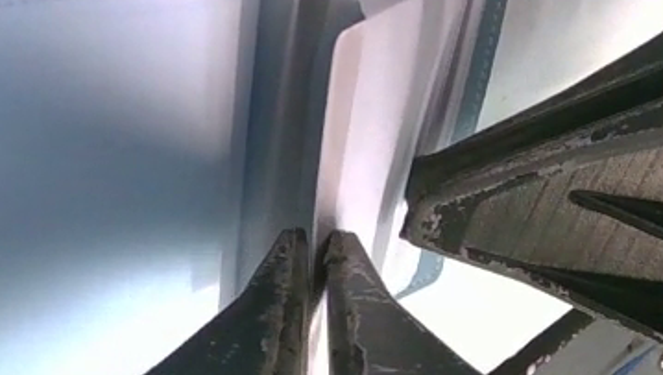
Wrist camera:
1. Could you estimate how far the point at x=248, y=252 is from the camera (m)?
It's 0.158 metres away.
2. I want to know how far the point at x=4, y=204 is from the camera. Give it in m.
Looks like 0.114 metres.
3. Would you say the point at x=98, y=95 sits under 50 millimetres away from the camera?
no
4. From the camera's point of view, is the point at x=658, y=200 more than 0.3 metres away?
no
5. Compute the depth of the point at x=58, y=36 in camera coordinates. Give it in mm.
About 109 millimetres.
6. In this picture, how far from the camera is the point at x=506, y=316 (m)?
The point at x=506, y=316 sits about 0.284 metres away.
